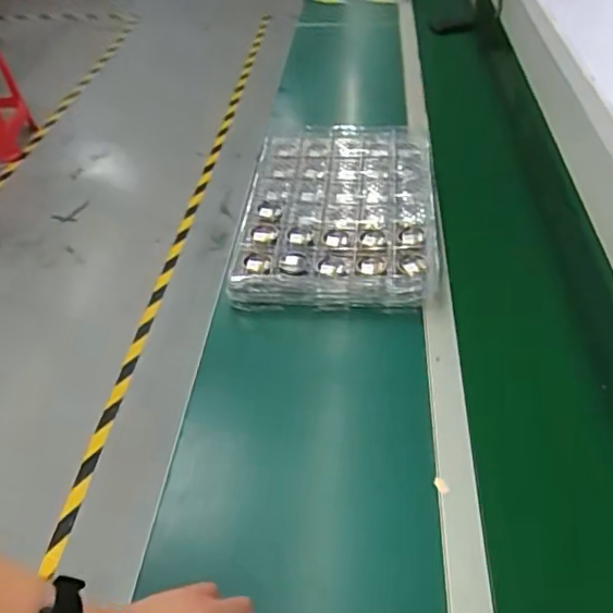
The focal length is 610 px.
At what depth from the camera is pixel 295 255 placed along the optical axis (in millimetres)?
898

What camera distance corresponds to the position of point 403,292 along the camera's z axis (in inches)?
32.56

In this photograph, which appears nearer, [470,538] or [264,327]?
[470,538]

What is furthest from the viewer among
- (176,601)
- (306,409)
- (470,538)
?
(306,409)

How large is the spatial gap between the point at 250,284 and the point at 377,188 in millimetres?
300

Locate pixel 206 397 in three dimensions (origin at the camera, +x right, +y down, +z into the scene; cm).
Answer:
(-17.5, 16.0, 108.4)

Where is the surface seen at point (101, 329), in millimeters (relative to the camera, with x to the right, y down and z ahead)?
(-746, 83, 2263)

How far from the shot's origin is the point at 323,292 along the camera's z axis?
0.859 m

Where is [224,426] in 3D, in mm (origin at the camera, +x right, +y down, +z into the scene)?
(-144, 212, 1094)

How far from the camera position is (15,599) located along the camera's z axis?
41.4cm

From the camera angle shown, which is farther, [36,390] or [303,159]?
[36,390]

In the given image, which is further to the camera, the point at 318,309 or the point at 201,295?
the point at 201,295

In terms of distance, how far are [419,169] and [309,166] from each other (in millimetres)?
195

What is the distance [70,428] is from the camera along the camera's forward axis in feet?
7.426

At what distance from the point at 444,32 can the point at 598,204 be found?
115.5cm

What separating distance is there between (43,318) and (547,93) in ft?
6.939

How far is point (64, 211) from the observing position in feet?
8.045

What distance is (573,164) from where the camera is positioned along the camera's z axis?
0.626m

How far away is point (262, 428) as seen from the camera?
107.1cm

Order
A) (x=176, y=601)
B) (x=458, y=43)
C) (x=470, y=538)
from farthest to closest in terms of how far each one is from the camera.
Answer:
(x=458, y=43), (x=470, y=538), (x=176, y=601)

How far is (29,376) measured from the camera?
2.293m

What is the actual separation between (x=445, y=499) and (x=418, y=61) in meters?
1.491

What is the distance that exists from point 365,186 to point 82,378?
163.9 centimetres
